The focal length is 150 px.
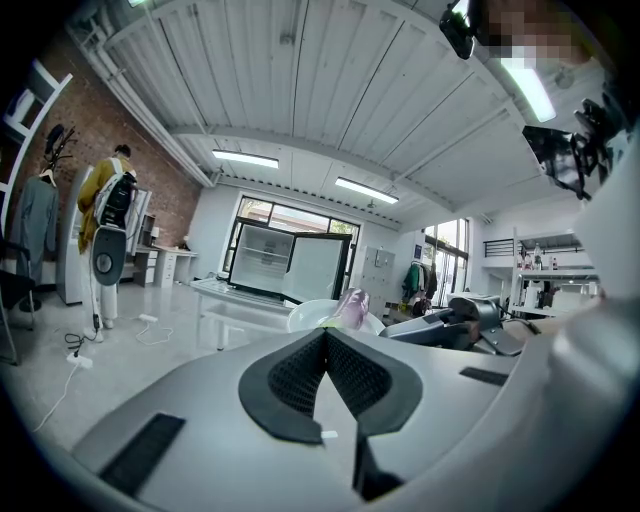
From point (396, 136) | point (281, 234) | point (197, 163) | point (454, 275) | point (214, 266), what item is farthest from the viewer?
point (454, 275)

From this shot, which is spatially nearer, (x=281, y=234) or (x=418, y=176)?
(x=281, y=234)

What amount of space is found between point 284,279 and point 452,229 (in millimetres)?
5704

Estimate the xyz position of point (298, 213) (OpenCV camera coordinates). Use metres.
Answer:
(-0.649, -1.175, 4.124)

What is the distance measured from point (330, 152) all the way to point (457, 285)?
214.22 inches

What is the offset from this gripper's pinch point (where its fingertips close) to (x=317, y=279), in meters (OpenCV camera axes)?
(-0.032, 0.086, 0.756)

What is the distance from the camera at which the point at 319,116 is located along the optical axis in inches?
61.13

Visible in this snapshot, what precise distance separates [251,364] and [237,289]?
1.119m

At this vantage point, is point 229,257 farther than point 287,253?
Yes

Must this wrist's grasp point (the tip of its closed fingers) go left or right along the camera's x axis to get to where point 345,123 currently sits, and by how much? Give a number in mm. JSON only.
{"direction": "right", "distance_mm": 302}

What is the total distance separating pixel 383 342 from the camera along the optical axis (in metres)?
0.082

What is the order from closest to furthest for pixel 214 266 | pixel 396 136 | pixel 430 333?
pixel 430 333 < pixel 396 136 < pixel 214 266

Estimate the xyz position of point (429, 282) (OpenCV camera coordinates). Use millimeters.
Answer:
(3240, 818, 3963)

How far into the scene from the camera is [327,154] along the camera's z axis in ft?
6.833

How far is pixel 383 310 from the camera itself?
401.9cm

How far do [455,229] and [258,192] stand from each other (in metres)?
6.343

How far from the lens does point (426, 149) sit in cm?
160.7

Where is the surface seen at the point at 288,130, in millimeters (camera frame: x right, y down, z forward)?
(-499, -1881, 1870)

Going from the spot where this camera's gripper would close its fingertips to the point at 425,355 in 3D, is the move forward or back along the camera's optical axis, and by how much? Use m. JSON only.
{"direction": "back", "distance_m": 0.048}

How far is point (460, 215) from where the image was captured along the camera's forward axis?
2.500 metres

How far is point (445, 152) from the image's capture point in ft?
4.927

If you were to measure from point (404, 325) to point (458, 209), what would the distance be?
3856 mm

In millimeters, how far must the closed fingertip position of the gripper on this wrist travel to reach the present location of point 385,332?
97

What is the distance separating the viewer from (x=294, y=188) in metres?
3.779

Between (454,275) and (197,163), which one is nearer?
(197,163)

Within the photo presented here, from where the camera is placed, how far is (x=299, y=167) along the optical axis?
281.2 centimetres

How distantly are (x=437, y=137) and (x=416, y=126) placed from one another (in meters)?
0.324
